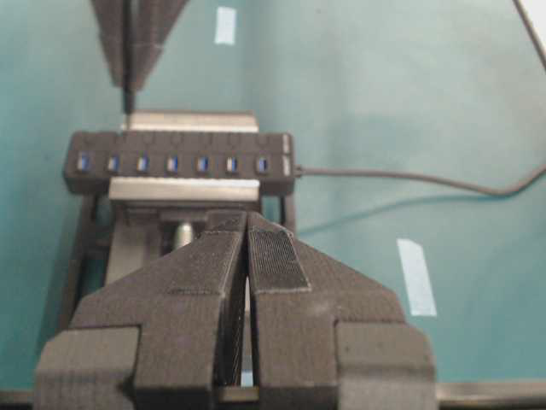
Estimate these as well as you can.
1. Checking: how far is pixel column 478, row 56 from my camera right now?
~54.6 centimeters
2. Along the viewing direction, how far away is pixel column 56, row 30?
~53.6 centimeters
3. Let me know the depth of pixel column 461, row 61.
~54.0 centimeters
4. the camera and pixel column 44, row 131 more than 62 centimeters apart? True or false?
False
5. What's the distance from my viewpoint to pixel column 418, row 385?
~7.4 centimeters
